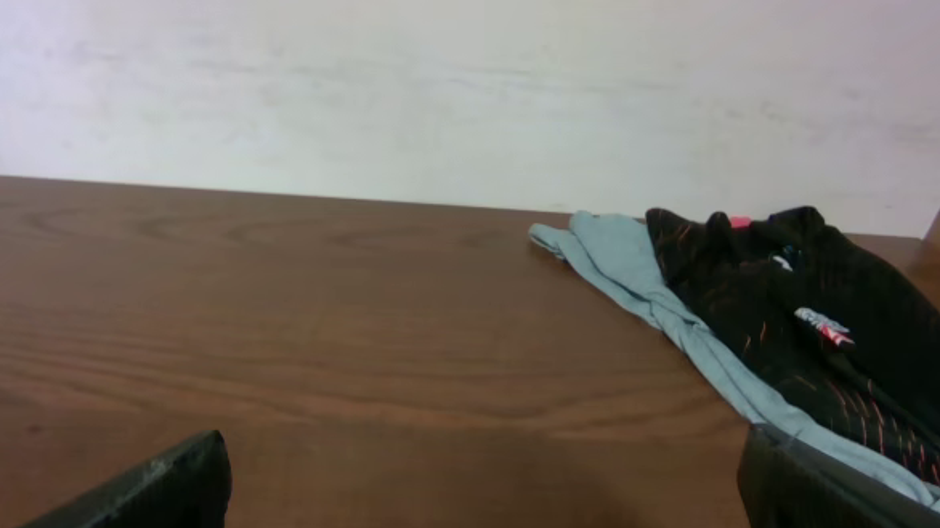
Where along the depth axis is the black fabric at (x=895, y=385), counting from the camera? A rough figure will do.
35 cm
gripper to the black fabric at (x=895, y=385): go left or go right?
Right
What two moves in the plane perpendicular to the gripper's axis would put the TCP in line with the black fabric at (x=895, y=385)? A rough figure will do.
28 cm to the right; 14 cm down
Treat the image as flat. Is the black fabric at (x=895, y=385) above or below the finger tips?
Above
